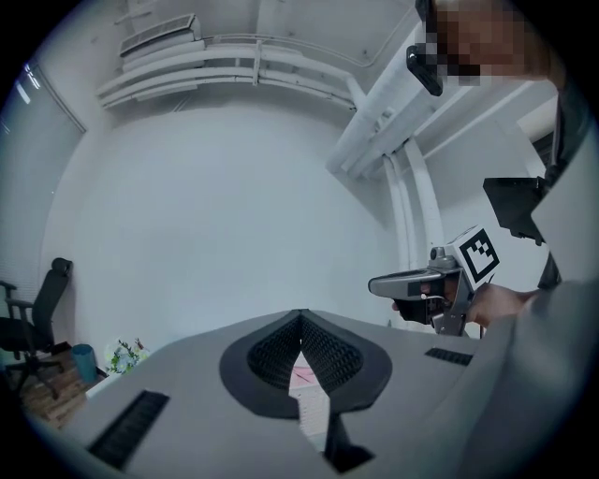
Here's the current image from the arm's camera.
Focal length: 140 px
how far between pixel column 283, row 224 and pixel column 277, row 152
Measure in metres.
0.593 meters.
Tell me the depth offset from pixel column 283, row 224 to pixel column 298, row 153. Measure in metres.
0.144 meters.
Looking at this photo, what's the depth of pixel column 199, row 207 (metres)?
0.764 meters.
What distance is pixel column 318, row 296 from the camera at (metres)?
0.843 meters.
Estimate the distance from the camera to pixel column 263, row 163. Measure in metres.
0.927 meters.
At what distance from the camera does pixel column 277, row 152 appear (metres)?
0.977 meters.
Give an estimate of the distance between pixel column 298, row 153 and pixel column 319, row 165. Measure in metres.
0.193 meters.
What's the length of the vector from pixel column 199, row 207 to pixel column 263, row 163 (metres)?
0.527 meters.
